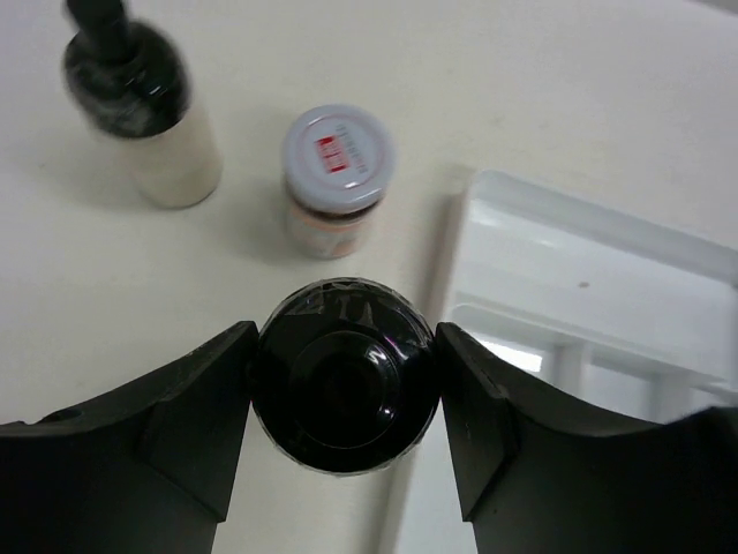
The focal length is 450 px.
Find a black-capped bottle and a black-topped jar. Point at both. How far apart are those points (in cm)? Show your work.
Black-capped bottle: pixel (127, 77), depth ~ 21.4 cm
Black-topped jar: pixel (344, 380), depth ~ 12.1 cm
Difference in the image plane ~ 16.5 cm
Depth difference = 21.4 - 12.1 = 9.3 cm
Straight-line distance = sqrt(difference in the image plane**2 + depth difference**2) = sqrt(16.5**2 + 9.3**2) = 18.9 cm
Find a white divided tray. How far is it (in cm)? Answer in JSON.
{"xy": [605, 302], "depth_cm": 34.7}
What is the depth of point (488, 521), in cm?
9.1
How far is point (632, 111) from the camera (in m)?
0.402
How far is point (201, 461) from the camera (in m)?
0.100
